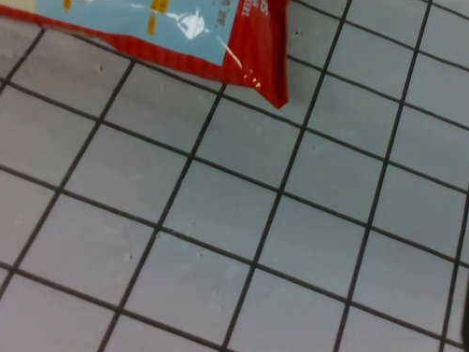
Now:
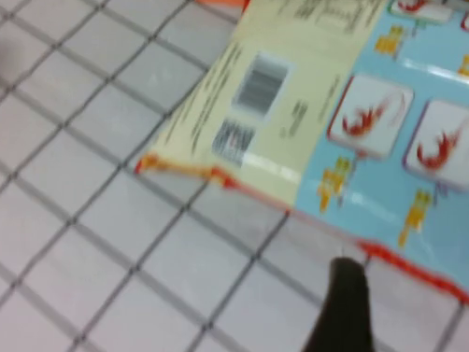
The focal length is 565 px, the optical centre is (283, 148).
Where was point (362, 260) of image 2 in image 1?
[123, 73]
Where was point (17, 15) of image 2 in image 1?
out of view
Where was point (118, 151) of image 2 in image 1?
out of view
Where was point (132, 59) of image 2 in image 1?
out of view
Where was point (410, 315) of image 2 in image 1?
[173, 113]
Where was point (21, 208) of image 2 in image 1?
out of view
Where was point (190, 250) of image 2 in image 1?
out of view
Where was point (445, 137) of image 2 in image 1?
out of view
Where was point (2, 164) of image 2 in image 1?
out of view
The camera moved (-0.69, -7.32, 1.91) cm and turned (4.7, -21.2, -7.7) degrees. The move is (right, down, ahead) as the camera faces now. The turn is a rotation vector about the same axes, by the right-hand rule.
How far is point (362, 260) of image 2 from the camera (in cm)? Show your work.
Match in image 1: (123, 73)
Lens distortion: small
Corrected for the turn = (123, 73) rotated by (-4.7, 21.2, 7.7) degrees = (344, 116)
Disparity in y = 116 − 260 = -144 px
Pixels from centre = 116 − 148 = -32 px
Depth = (focal length × move down − pixels from centre × move ahead) / disparity = (565 × (-7.32) − (-32) × 1.91) / (-144) = (-4135.8 − (-61.12)) / (-144) = -4074.68 / (-144) = 28.3 cm
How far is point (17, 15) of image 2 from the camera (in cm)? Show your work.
Match in image 1: out of view, so can't triangulate
Depth by eye ≈ 37.6 cm
